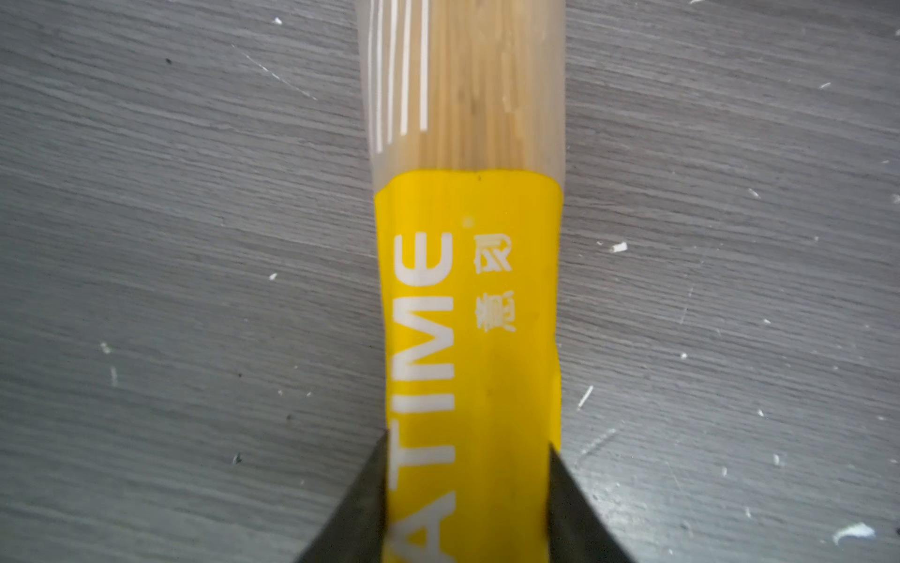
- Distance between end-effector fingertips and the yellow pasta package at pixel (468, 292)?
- 0.050 meters
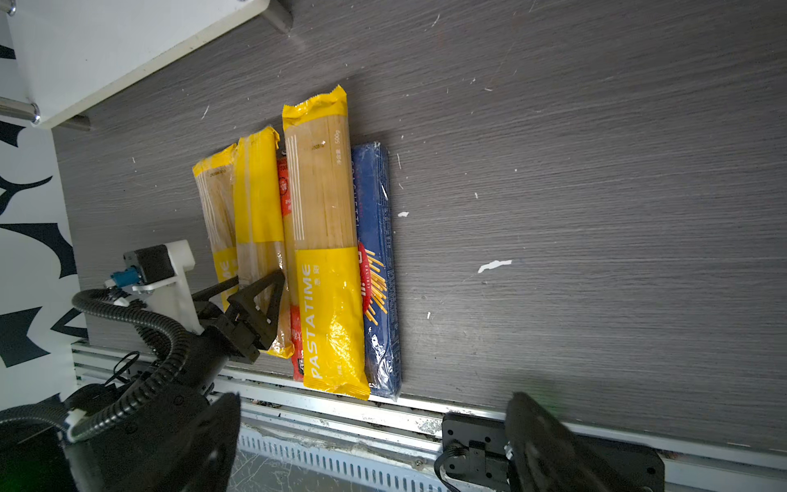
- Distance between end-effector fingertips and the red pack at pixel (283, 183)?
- 0.312 meters
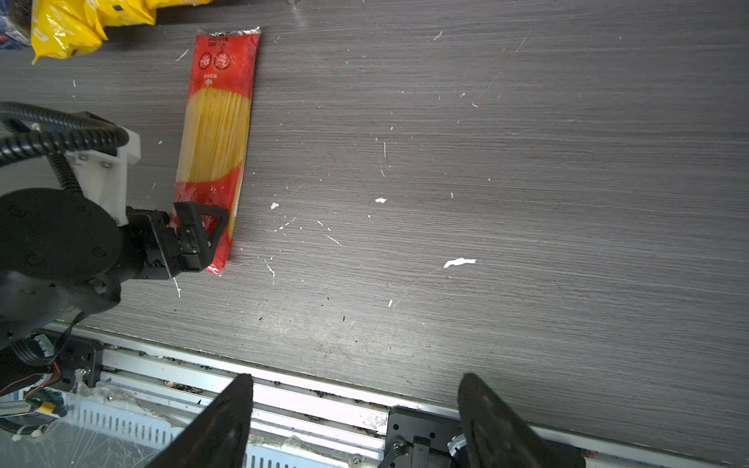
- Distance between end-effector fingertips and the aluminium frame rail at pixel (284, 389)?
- 0.291 meters
